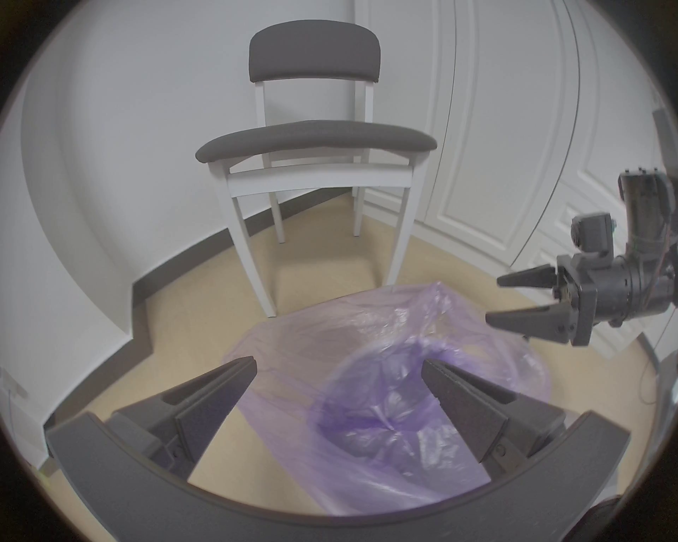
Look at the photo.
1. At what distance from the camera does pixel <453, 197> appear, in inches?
Pixel <453, 197> sits about 22.9 inches away.
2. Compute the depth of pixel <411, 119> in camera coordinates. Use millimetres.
It's roughly 514 millimetres from the lens.
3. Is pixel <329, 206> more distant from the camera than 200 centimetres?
Nope
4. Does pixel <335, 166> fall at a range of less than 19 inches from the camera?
Yep
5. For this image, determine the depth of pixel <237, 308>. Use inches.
It's about 20.5 inches away.
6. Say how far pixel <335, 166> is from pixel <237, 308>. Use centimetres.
Roughly 49.1 centimetres in a straight line.
